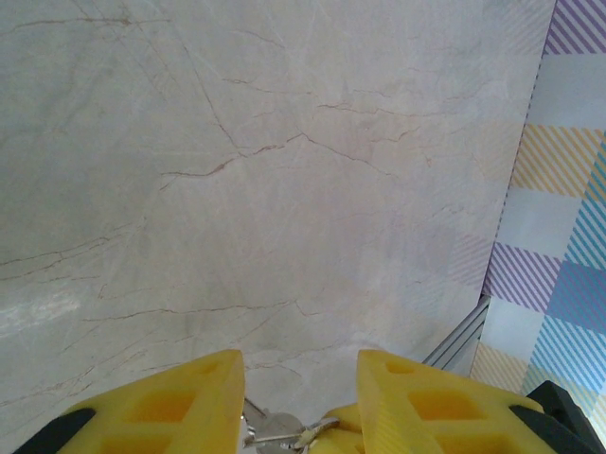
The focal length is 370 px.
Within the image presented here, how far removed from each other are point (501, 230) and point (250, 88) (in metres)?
0.535

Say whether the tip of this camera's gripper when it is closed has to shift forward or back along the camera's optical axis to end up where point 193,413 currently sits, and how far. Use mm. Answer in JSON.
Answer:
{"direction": "back", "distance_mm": 31}

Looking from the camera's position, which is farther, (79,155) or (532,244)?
(532,244)

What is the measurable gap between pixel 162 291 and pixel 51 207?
48 millimetres

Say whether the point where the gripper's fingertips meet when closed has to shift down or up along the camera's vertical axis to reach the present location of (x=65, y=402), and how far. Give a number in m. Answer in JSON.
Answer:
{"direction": "down", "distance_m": 0.021}

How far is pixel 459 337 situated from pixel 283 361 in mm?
378

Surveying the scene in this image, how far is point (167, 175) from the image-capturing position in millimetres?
124

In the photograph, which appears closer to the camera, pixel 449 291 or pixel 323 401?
pixel 323 401

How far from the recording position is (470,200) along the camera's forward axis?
37.3cm

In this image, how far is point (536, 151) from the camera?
510mm

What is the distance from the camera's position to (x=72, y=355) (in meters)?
0.117

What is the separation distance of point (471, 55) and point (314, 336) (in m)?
0.237

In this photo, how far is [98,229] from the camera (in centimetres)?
11.2

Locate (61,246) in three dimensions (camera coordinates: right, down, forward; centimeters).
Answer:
(-6.8, 0.5, 10.5)

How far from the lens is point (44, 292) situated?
10.5 centimetres

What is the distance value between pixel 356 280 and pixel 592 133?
431 mm

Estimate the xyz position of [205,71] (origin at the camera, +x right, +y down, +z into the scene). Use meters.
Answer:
(-0.031, -0.053, 0.124)

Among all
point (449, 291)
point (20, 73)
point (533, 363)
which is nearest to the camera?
point (20, 73)

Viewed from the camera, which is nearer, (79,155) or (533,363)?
(79,155)

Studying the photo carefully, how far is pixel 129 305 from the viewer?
126mm

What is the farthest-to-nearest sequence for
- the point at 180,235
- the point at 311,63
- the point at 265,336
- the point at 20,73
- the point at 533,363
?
the point at 533,363 > the point at 265,336 > the point at 311,63 > the point at 180,235 > the point at 20,73

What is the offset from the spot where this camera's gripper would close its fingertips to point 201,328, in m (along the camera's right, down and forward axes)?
(-0.041, 0.007, 0.061)

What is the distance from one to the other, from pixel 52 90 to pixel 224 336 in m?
0.114

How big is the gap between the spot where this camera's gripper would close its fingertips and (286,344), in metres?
0.114

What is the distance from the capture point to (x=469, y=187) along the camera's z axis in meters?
0.361

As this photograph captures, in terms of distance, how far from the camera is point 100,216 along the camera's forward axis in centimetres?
11.2

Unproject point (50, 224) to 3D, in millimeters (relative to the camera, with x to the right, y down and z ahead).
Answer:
(-68, -1, 102)
